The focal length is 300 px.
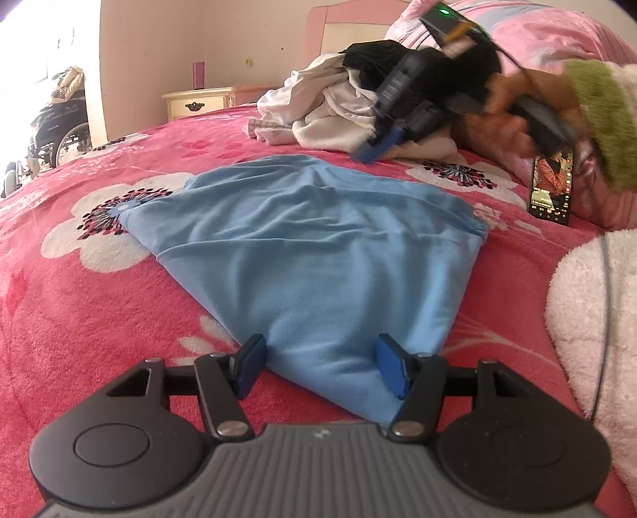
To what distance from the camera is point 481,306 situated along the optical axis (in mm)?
197

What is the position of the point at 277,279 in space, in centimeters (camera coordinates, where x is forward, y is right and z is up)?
(19.0, -2.9, -0.6)

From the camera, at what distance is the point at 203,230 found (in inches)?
8.53

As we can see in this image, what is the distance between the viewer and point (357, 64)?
43.3 centimetres

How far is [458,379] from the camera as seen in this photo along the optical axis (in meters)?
0.087

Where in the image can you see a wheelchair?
(52, 131)

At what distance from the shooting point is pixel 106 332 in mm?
155

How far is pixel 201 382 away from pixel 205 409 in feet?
0.046

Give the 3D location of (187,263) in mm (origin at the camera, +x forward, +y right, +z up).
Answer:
(191, -95, 5)

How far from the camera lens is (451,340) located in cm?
17.1

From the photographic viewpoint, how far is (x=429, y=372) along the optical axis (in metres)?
0.086

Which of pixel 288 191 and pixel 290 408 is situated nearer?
pixel 290 408

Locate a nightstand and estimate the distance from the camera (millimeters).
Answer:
[198, 102], 1244 millimeters

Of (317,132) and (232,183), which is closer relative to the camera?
(232,183)

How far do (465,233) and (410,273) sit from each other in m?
0.091

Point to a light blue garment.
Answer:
(319, 246)

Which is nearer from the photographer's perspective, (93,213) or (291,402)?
(291,402)

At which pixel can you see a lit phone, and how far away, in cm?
(551, 187), 34.9 cm

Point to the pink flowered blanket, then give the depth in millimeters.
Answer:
(79,319), 160 millimeters

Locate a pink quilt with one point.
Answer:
[557,35]

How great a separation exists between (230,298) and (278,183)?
0.149 metres

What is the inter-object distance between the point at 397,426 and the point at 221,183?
10.29 inches

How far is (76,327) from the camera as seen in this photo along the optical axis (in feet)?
0.506
